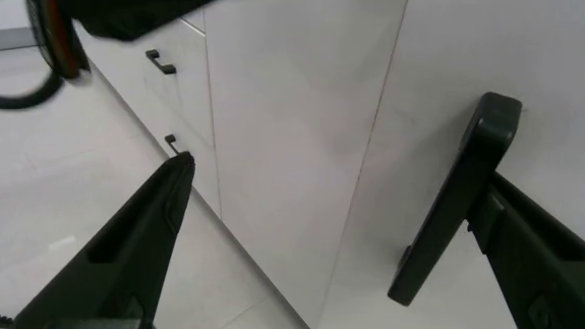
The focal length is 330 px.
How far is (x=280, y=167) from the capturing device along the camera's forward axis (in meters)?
0.482

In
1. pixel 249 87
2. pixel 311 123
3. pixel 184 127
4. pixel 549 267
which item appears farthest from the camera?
pixel 184 127

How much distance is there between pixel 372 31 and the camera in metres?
0.275

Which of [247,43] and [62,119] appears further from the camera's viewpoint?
[62,119]

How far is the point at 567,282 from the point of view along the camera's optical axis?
6.6 cm

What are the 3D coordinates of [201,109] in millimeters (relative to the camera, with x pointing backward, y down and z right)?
(-701, -114, -190)

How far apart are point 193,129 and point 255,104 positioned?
35.5 cm

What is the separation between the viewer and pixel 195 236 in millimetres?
888

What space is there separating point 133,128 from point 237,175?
2.341 feet

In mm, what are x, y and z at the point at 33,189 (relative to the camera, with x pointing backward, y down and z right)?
(-956, 73, -738)

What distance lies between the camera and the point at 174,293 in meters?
0.762

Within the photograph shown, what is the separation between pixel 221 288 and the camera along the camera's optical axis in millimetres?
778

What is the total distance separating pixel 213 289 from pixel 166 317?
111 millimetres

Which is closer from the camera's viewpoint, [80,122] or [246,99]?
[246,99]

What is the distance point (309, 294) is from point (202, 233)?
44.9 centimetres

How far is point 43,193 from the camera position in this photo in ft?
3.107

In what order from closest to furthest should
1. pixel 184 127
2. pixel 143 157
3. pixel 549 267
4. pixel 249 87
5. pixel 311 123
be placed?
pixel 549 267, pixel 311 123, pixel 249 87, pixel 184 127, pixel 143 157

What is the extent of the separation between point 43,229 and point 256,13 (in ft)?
2.690

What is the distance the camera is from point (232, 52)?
504mm

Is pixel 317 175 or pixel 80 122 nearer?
pixel 317 175

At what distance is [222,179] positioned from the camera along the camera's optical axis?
0.724 metres

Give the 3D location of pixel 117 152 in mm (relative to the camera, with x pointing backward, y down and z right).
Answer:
(-1082, -39, -564)

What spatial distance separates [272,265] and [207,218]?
0.369 m
